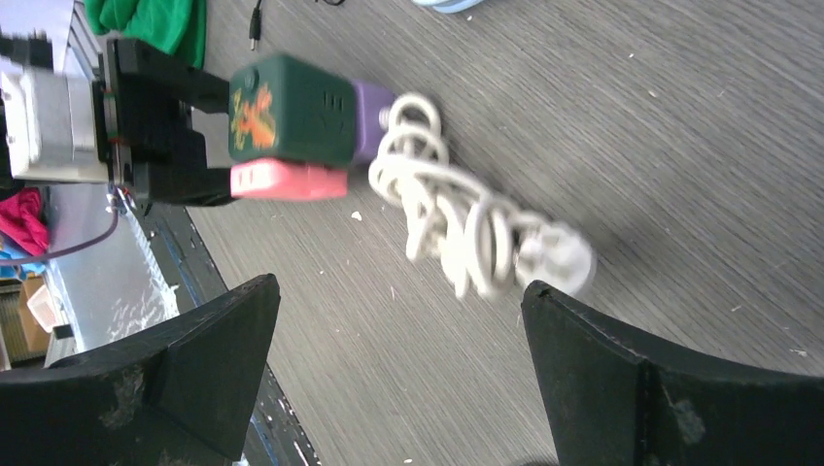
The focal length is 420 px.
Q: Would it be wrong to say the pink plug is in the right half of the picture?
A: yes
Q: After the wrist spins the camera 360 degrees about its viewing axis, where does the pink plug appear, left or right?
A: left
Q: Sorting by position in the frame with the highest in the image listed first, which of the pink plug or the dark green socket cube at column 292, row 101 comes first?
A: the dark green socket cube
